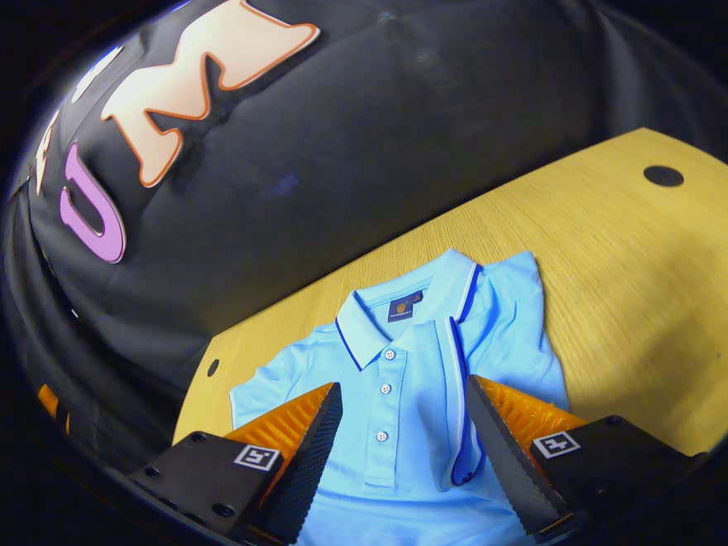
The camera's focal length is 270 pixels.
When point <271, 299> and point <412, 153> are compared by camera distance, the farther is point <271, 299>.
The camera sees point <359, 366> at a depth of 0.240 meters.
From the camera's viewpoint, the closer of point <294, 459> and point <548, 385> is point <294, 459>.
